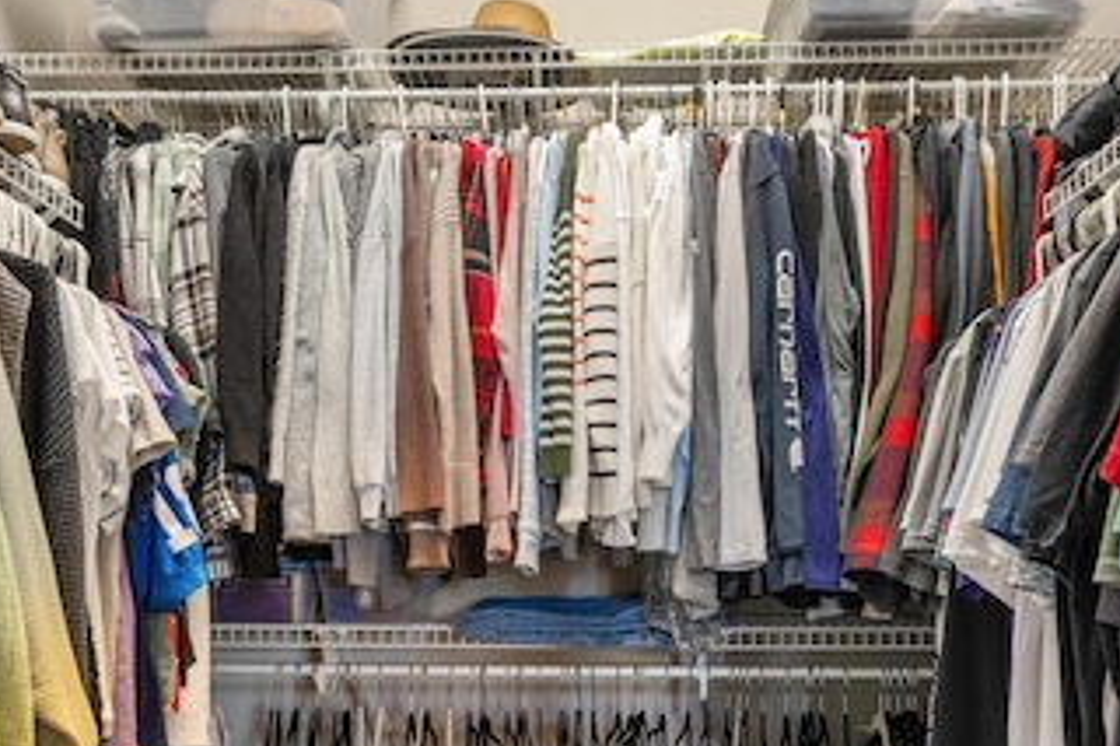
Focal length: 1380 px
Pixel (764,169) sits 2.16 m from the camera.
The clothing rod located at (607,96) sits 2.46 m from the camera.
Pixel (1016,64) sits 2.40 m from the camera.
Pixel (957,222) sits 2.17 m from the camera.
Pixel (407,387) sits 2.15 m from the camera.
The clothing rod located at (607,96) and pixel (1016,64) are 0.71 m apart.
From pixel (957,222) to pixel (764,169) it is 0.31 m.
